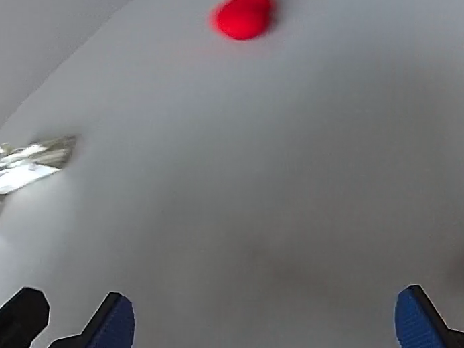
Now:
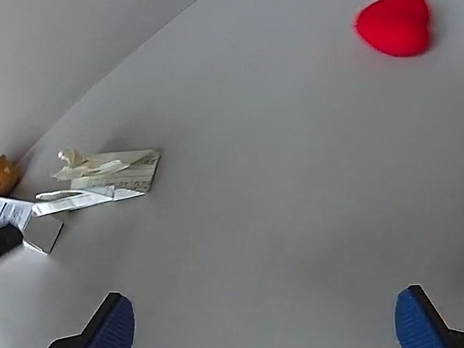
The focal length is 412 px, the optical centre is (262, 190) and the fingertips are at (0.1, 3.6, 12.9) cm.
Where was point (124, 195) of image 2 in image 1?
[45, 172]
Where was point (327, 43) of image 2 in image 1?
[188, 39]
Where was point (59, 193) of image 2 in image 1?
out of view
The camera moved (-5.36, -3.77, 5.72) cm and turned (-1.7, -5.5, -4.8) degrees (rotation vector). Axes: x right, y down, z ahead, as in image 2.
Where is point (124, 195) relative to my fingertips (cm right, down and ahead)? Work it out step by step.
In image 1: (45, 172)
Lens distortion: too large to triangulate
Depth ≈ 23.9 cm
Right of the camera ≈ -8.3 cm
Down from the camera ≈ 0.3 cm
Offset = (right, down, depth) − fingertips = (-8.3, 0.3, 23.9) − (0.1, 3.6, 12.9) = (-8.4, -3.3, 11.0) cm
Between the fingers? no
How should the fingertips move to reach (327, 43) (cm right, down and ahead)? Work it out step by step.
In image 1: (188, 39)
Lens distortion: too large to triangulate
Depth ≈ 25.5 cm
Right of the camera ≈ 4.2 cm
Down from the camera ≈ -9.6 cm
Offset = (right, down, depth) − fingertips = (4.2, -9.6, 25.5) − (0.1, 3.6, 12.9) = (4.1, -13.2, 12.6) cm
Between the fingers? no
